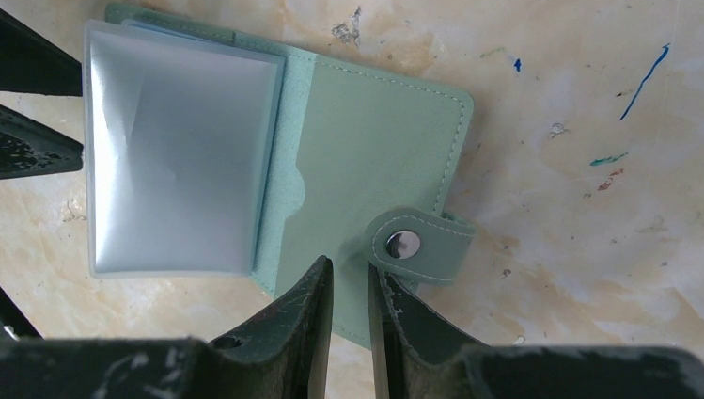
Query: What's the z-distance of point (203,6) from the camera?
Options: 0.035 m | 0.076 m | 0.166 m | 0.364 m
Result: 0.166 m
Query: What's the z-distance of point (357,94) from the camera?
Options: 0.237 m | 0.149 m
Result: 0.149 m
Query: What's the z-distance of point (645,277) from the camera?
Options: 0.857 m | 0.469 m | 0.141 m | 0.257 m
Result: 0.141 m
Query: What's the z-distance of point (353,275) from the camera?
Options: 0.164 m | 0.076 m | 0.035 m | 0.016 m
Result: 0.164 m
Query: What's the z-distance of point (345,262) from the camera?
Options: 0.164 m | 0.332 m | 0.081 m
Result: 0.164 m
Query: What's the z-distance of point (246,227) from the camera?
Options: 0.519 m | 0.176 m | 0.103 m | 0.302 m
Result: 0.176 m
